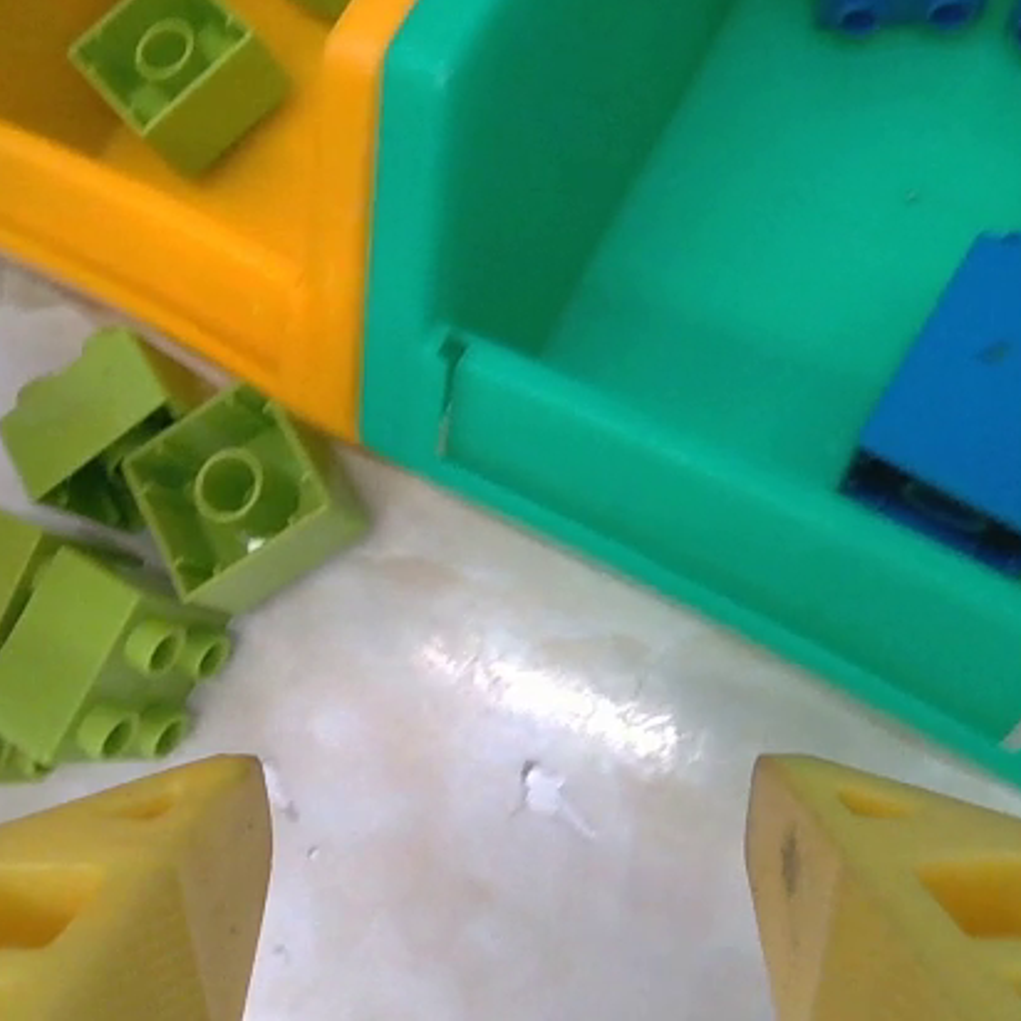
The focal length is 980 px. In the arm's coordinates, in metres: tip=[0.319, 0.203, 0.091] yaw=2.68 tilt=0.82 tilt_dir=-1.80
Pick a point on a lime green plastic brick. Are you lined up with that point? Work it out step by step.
Lime green plastic brick: at (187, 73)
Going straight down, the gripper lands at: (621, 794)
Error right in the image ~ -0.081 m
Error up in the image ~ 0.143 m
Image right, in the arm's axes = (cos(yaw), sin(yaw)) = (cos(2.68), sin(2.68)) = (-0.895, 0.445)
Image up, in the arm's axes = (-sin(yaw), cos(yaw)) = (-0.445, -0.895)
Move = error right * image right + error up * image up = -0.081 * (-0.895, 0.445) + 0.143 * (-0.445, -0.895) = (0.009, -0.164) m
New position = tip + move = (0.319, 0.203) + (0.009, -0.164) = (0.328, 0.039) m
Length of the move = sqrt(0.009**2 + (-0.164)**2) = 0.164 m
Lined up (within 0.02 m)? 0.164 >= 0.02, so no
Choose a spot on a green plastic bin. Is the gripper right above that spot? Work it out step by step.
Green plastic bin: at (677, 214)
Going straight down, the gripper lands at: (621, 794)
Error right in the image ~ 0.017 m
Error up in the image ~ 0.106 m
Image right, in the arm's axes = (cos(yaw), sin(yaw)) = (cos(2.68), sin(2.68)) = (-0.895, 0.445)
Image up, in the arm's axes = (-sin(yaw), cos(yaw)) = (-0.445, -0.895)
Move = error right * image right + error up * image up = 0.017 * (-0.895, 0.445) + 0.106 * (-0.445, -0.895) = (-0.062, -0.087) m
New position = tip + move = (0.319, 0.203) + (-0.062, -0.087) = (0.257, 0.116) m
Length of the move = sqrt((-0.062)**2 + (-0.087)**2) = 0.107 m
Lined up (within 0.02 m)? 0.107 >= 0.02, so no
